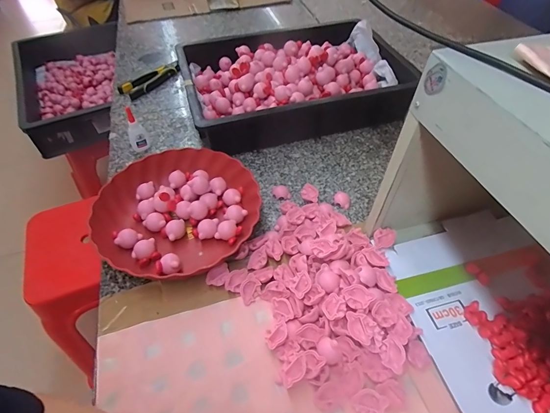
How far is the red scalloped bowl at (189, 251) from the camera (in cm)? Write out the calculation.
Opposite edges: (90, 216), (259, 215)
Real span ≈ 26.3 cm
Apparent span = √((259 − 90)² + (216 − 215)²) = 169 px
Focal length ≈ 330 px
Depth = focal length × real span ÷ apparent span = 330 × 26.3 ÷ 169 = 51.4 cm
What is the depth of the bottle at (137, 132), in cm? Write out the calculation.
Opposite edges: (127, 106), (140, 152)
Real span ≈ 8.9 cm
Apparent span = √((140 − 127)² + (152 − 106)²) = 48 px
Depth = focal length × real span ÷ apparent span = 330 × 8.9 ÷ 48 = 61.2 cm
